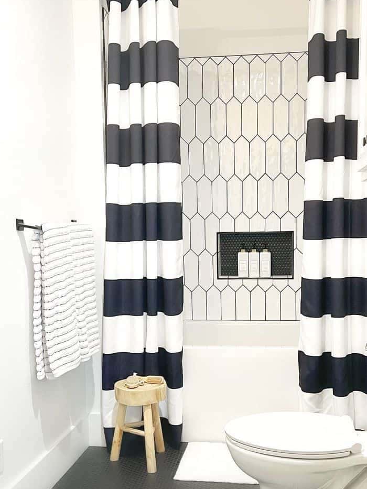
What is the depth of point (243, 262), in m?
3.715
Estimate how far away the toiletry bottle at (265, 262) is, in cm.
370.3
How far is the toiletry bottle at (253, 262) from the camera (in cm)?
370.5
